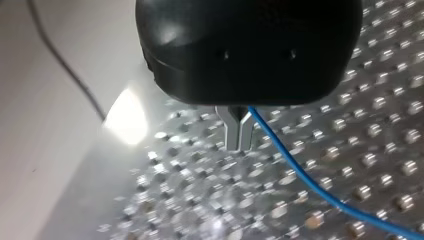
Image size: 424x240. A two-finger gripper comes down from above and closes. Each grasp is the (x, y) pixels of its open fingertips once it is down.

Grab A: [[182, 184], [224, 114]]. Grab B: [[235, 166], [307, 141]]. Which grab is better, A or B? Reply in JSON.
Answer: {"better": "B", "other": "misses"}

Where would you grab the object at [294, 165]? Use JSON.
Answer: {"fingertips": [[256, 161], [290, 143]]}

